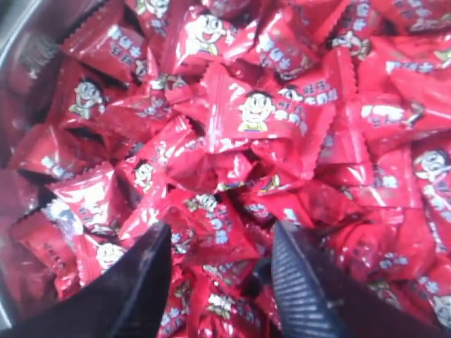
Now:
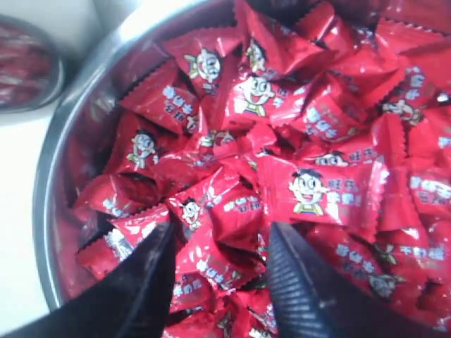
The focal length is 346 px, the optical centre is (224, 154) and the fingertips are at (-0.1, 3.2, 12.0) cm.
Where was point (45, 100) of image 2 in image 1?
out of view
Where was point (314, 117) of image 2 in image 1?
[267, 45]
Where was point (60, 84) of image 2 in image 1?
out of view
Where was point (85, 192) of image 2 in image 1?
[21, 149]
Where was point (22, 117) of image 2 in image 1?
out of view
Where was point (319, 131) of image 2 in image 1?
[273, 61]
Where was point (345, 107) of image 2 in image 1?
[297, 34]
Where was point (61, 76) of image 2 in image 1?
out of view
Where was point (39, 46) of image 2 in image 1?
out of view
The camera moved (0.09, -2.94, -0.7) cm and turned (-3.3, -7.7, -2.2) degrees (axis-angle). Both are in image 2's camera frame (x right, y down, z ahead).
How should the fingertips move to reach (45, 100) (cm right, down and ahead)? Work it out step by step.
Same point in image 1: out of view, so can't triangulate
Estimated depth ~ 13.4 cm
Right of the camera = (x - centre x) * depth / focal length = (45 - 224) * 13.4 / 346 = -6.9 cm
Down from the camera = (y - centre y) * depth / focal length = (100 - 154) * 13.4 / 346 = -2.1 cm
Offset = (right, down, depth) - fingertips = (-6.9, -2.1, 13.4) - (-0.1, 3.2, 12.0) = (-6.8, -5.3, 1.4) cm
If I closed now, would that point be between the fingertips? no
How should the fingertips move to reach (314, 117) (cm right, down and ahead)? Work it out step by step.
Same point in image 1: (267, 45)
Lens distortion: small
With the camera's turn undone = (267, 45) rotated by (3.3, 7.7, 2.2) degrees = (322, 22)
Shift in y = 22 - 117 = -95 px
Pixels from centre = 22 - 154 = -132 px
Depth = (focal length * move down - pixels from centre * move ahead) / shift = (346 * (-2.94) - (-132) * (-0.7)) / (-95) = (-1017.24 - 92.4) / (-95) = -1109.64 / (-95) = 11.7 cm
Right of the camera = (x - centre x) * depth / focal length = (314 - 224) * 11.7 / 346 = 3.0 cm
Down from the camera = (y - centre y) * depth / focal length = (117 - 154) * 11.7 / 346 = -1.3 cm
Offset = (right, down, depth) - fingertips = (3.0, -1.3, 11.7) - (-0.1, 3.2, 12.0) = (3.1, -4.5, -0.3) cm
If I closed now, would that point be between the fingertips? no
